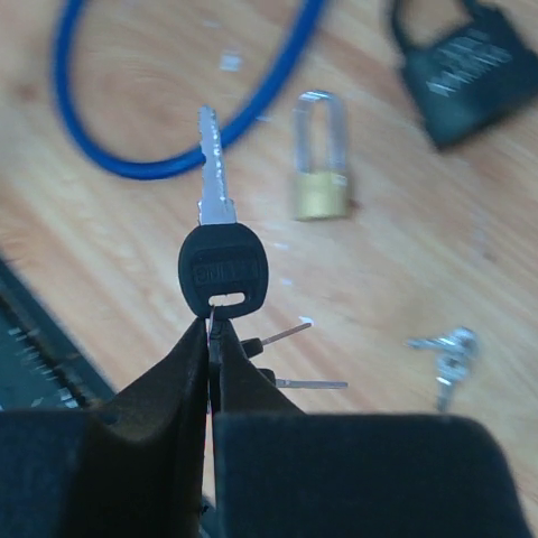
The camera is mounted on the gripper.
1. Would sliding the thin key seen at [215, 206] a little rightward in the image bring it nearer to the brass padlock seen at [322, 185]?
yes
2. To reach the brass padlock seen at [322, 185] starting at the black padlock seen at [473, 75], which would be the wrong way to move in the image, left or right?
right
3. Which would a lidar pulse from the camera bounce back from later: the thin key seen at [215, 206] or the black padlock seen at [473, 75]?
the black padlock
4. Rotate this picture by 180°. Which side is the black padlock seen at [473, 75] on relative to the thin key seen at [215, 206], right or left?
left
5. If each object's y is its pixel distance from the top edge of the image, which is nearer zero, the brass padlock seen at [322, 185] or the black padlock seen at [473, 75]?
the black padlock
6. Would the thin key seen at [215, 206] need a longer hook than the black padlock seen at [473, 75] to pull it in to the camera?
no
